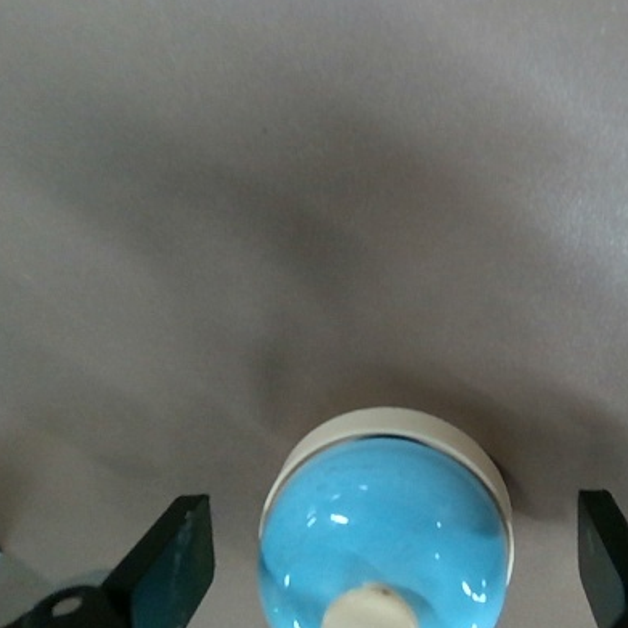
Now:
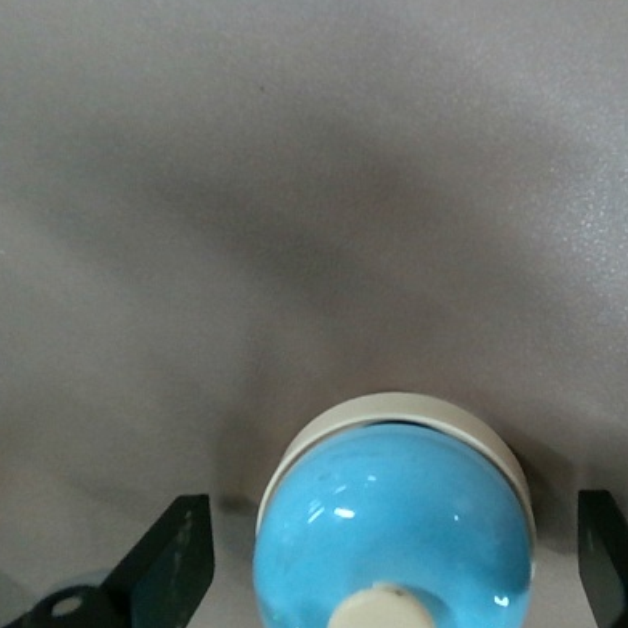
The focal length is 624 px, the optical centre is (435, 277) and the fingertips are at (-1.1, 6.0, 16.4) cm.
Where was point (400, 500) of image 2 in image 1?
[389, 508]
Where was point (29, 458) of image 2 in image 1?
[51, 455]
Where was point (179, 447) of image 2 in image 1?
[191, 437]
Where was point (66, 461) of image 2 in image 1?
[86, 456]
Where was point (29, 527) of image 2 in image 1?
[53, 524]
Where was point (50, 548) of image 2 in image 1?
[71, 544]
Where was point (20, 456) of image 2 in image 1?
[42, 454]
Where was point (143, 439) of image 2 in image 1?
[158, 431]
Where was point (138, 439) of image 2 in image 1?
[153, 431]
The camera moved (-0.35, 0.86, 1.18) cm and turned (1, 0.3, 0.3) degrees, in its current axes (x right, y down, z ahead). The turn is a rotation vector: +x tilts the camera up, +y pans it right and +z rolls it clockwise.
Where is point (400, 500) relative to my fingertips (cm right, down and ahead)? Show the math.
Same point in image 1: (389, 508)
Lens distortion: small
Corrected for the turn = (389, 508) rotated by (-1, -0.3, -0.3) degrees = (387, 521)
Parallax in y = 521 − 500 = 21 px
Pixels from centre = 521 − 277 = 244 px
Depth = (focal length × move down − pixels from centre × move ahead) ÷ parallax = (624 × 0.86 − 244 × 1.18) ÷ 21 = (536.64 − 287.92) ÷ 21 = 248.72 ÷ 21 = 11.8 cm
Right of the camera = (x − centre x) × depth ÷ focal length = (400 − 435) × 11.8 ÷ 624 = -0.7 cm
Down from the camera = (y − centre y) × depth ÷ focal length = (500 − 277) × 11.8 ÷ 624 = 4.2 cm
Offset = (right, down, depth) − fingertips = (-0.7, 4.2, 11.8) − (-1.1, 6.0, 16.4) = (0.4, -1.8, -4.6) cm
Is that point where the fingertips would close? no
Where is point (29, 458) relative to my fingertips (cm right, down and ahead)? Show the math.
Same point in image 1: (51, 455)
Lens distortion: small
Corrected for the turn = (51, 455) rotated by (-1, -0.3, -0.3) degrees = (45, 469)
Parallax in x = 45 − 29 = 16 px
Pixels from centre = 45 − 435 = -390 px
Depth = (focal length × move right − pixels from centre × move ahead) ÷ parallax = (624 × (-0.35) − (-390) × 1.18) ÷ 16 = (-218.4 − (-460.2)) ÷ 16 = 241.8 ÷ 16 = 15.1 cm
Right of the camera ≈ -10.0 cm
Down from the camera ≈ 4.5 cm
Offset = (right, down, depth) − fingertips = (-10.0, 4.5, 15.1) − (-1.1, 6.0, 16.4) = (-8.9, -1.5, -1.3) cm
Is that point where the fingertips would close? no
